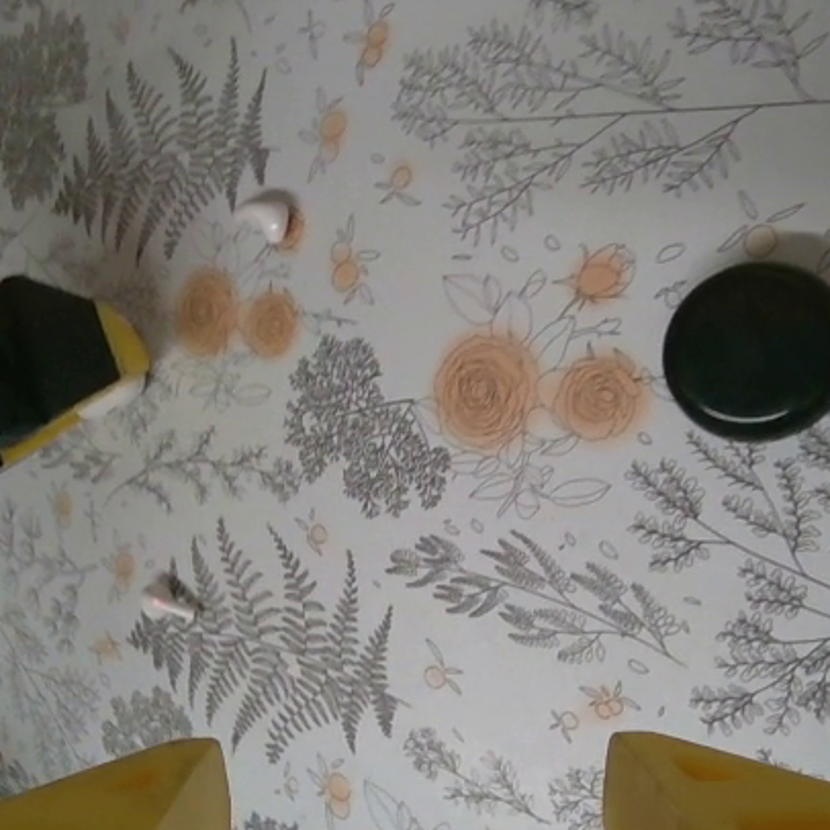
> What horizontal-and-vertical displacement aligns the gripper with the black puck at pixel column 761, row 334?
3.7 inches to the right; 0.6 inches up
> Report the distance the black puck at pixel column 761, row 334 lies ahead of the fingertips along the gripper's heading.
approx. 5.3 inches
